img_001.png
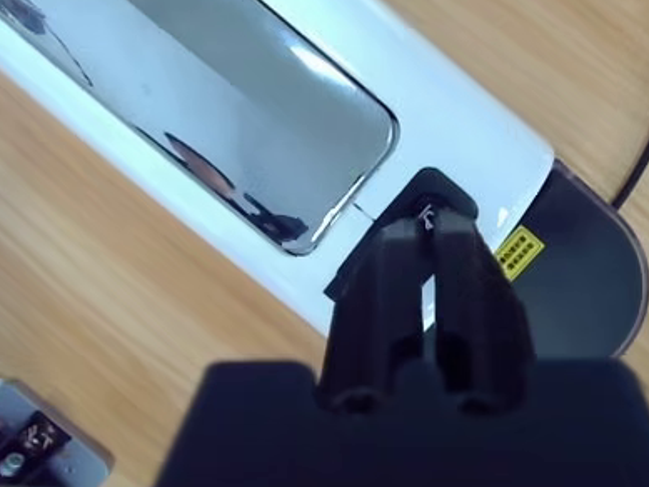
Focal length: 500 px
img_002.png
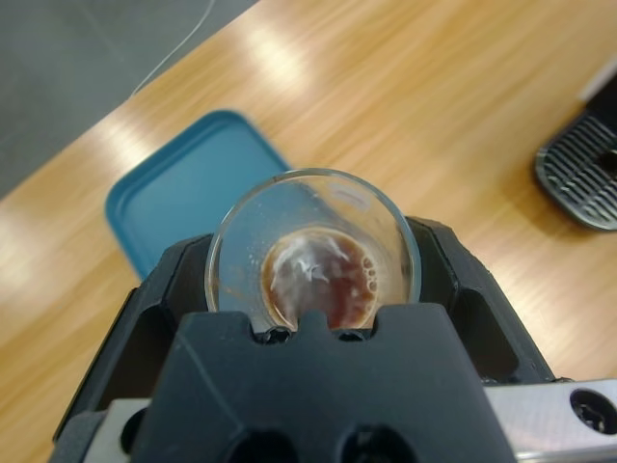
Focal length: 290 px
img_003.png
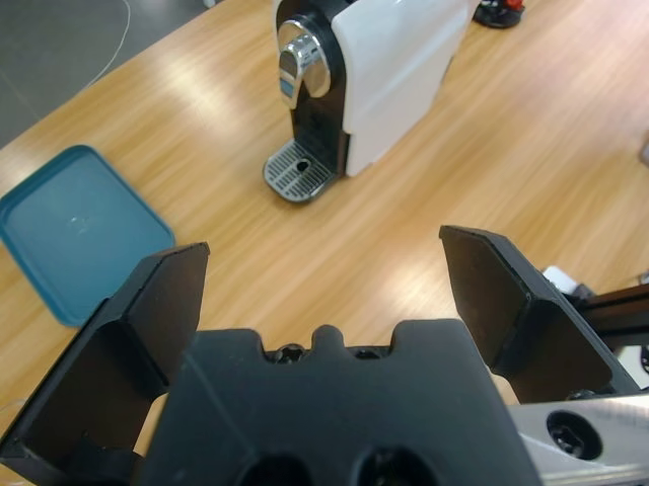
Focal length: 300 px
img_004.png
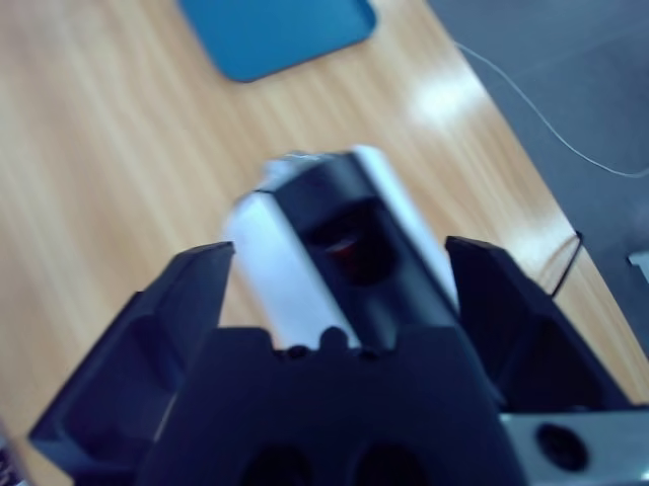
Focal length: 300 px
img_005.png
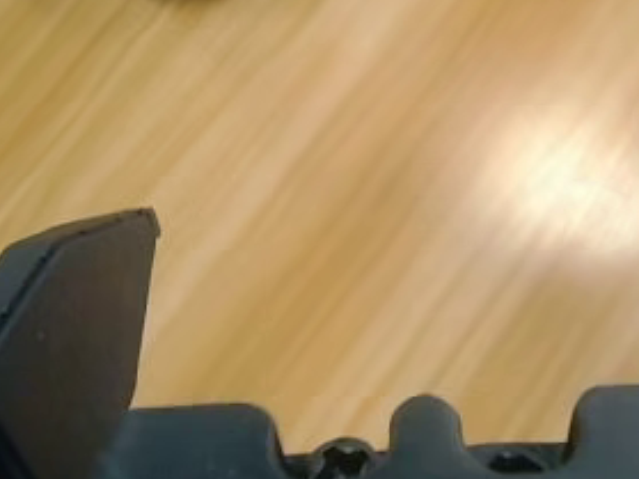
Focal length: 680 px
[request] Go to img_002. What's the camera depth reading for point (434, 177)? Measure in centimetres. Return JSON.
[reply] {"value_cm": 24.8}
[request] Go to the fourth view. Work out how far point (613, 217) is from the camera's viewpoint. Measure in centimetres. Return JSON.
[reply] {"value_cm": 144.6}
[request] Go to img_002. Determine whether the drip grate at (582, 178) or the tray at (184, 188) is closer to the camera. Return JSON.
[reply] {"value": "drip grate"}
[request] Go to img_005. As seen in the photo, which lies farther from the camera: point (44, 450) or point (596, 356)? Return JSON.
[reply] {"value": "point (596, 356)"}
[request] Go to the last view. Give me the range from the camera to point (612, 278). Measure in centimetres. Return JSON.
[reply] {"value_cm": 31.6}
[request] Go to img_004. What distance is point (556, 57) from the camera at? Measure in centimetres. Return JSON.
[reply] {"value_cm": 156.7}
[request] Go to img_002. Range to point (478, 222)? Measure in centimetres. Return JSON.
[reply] {"value_cm": 23.5}
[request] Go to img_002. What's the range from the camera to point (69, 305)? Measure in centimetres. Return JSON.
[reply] {"value_cm": 27.4}
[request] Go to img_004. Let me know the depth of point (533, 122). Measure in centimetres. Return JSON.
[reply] {"value_cm": 145.1}
